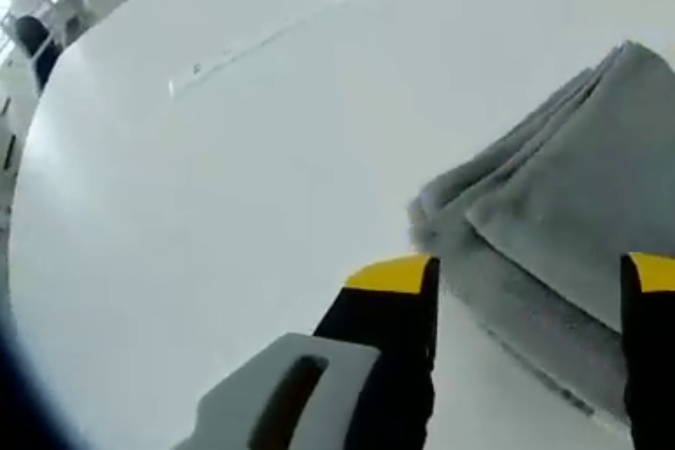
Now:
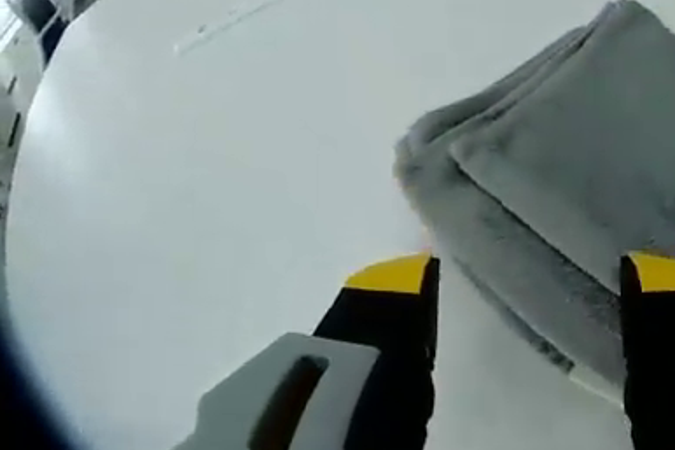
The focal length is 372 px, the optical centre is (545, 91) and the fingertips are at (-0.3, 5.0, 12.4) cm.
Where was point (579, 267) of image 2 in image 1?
[596, 318]
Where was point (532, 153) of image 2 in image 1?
[546, 210]
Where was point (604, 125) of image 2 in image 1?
[615, 179]
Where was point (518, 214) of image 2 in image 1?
[536, 274]
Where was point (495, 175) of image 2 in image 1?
[513, 240]
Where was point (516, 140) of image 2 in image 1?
[531, 200]
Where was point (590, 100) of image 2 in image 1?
[599, 151]
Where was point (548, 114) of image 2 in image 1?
[559, 168]
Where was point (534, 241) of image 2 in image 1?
[553, 300]
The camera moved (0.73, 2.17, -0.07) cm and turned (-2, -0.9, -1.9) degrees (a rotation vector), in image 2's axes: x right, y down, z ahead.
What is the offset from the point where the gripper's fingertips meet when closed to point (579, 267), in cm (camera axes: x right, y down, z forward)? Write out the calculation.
In image 1: (596, 318)
Lens distortion: too large to triangulate
Depth by eye ≈ 13.1 cm
Right of the camera ≈ 1.3 cm
Down from the camera ≈ 6.7 cm
From the fingertips = (right, down, depth) − fingertips = (1.3, 6.7, 13.1) − (-0.3, 5.0, 12.4) = (1.6, 1.7, 0.7) cm
Between the fingers? maybe
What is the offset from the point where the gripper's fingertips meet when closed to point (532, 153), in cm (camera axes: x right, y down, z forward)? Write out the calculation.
In image 1: (546, 210)
Lens distortion: too large to triangulate
Depth by eye ≈ 17.0 cm
Right of the camera = (x − centre x) × depth / focal length = (532 − 545) × 17.0 / 372 = -0.6 cm
Down from the camera = (y − centre y) × depth / focal length = (153 − 91) × 17.0 / 372 = 2.8 cm
From the fingertips = (right, down, depth) − fingertips = (-0.6, 2.8, 17.0) − (-0.3, 5.0, 12.4) = (-0.3, -2.2, 4.6) cm
Between the fingers? no
